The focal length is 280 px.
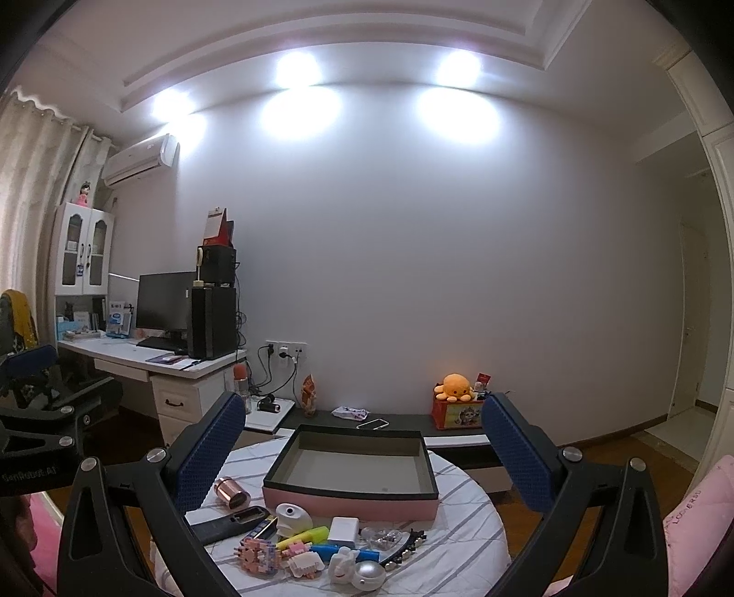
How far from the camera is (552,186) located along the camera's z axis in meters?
1.417

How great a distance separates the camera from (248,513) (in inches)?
13.27

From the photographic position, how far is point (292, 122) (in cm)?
149.1

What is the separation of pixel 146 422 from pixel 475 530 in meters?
2.415

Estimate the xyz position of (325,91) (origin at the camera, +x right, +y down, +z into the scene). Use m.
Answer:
(-0.243, -1.510, 1.465)

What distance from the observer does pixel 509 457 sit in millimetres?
83

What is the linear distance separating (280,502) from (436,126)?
1927 millimetres

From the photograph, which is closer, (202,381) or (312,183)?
(202,381)

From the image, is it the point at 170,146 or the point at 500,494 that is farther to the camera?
the point at 170,146

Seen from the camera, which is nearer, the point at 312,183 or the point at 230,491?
the point at 230,491

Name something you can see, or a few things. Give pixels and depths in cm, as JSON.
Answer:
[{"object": "low dark cabinet", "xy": [404, 420], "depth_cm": 142.1}, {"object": "copper cylinder", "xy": [232, 492], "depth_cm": 34.8}, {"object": "white charger cube", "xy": [344, 531], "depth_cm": 31.6}, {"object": "orange plush", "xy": [454, 386], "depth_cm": 131.0}, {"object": "yellow highlighter", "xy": [305, 537], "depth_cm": 29.5}, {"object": "black remote", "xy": [230, 526], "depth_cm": 29.3}]

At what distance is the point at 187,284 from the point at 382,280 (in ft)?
3.657

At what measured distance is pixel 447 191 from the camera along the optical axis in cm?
146.5

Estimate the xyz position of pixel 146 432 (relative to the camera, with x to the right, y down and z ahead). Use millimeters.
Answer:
(-1619, 888, 1534)

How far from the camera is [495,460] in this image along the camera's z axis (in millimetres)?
1141

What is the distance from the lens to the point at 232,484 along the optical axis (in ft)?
1.201

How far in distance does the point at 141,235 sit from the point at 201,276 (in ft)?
3.276

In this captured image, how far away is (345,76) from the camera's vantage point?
1.382 m
